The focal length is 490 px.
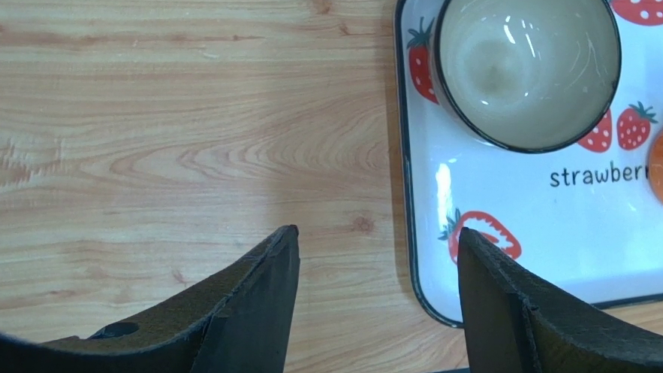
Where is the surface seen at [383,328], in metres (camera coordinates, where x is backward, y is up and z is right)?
(-0.360, -0.105, 0.039)

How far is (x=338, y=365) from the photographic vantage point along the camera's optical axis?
35.6 centimetres

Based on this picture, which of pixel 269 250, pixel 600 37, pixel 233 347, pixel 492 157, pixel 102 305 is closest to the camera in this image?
pixel 233 347

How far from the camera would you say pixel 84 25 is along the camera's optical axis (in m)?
0.334

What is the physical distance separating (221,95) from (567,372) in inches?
12.40

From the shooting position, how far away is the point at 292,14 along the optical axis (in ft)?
1.145

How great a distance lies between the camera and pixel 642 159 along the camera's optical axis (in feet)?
1.246

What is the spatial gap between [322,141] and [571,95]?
178 millimetres

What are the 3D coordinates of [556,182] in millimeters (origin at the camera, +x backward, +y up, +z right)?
(-371, 3, 179)

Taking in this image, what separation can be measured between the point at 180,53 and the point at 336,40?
0.353 ft

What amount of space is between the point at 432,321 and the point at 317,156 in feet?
0.497

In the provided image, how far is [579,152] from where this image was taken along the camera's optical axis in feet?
1.225

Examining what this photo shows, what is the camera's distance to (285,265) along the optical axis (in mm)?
127

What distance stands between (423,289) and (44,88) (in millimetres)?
287

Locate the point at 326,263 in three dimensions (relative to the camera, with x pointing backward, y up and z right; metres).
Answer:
(-0.355, -0.055, -0.002)

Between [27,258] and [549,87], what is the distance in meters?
0.371

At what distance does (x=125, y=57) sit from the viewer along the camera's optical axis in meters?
0.337

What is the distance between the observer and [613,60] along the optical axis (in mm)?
306

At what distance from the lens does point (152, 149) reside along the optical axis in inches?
13.40

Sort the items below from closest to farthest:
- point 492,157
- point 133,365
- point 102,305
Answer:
point 133,365
point 102,305
point 492,157

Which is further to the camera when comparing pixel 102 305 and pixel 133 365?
pixel 102 305

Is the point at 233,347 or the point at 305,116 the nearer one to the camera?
the point at 233,347

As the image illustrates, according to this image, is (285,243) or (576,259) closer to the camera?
(285,243)
